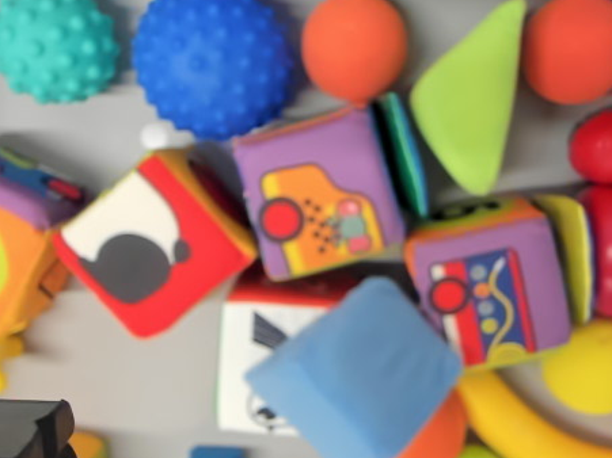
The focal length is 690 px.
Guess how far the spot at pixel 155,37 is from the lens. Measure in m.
Relative to the camera, the spot at pixel 155,37 sits at a depth of 0.370 m.
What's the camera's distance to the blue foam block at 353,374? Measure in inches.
Looking through the camera, the blue foam block at 353,374 is about 13.4 in away.
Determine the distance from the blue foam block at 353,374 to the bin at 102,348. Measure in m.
Measured point to point, the blue foam block at 353,374 and the bin at 102,348 are 0.213 m apart.
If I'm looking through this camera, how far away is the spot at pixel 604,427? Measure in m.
Seen from the camera, the spot at pixel 604,427 lies at a depth of 0.453 m.
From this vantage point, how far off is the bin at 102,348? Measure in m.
In this image, the depth of the bin at 102,348 is roughly 0.480 m.
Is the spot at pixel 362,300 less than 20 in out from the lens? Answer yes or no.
yes
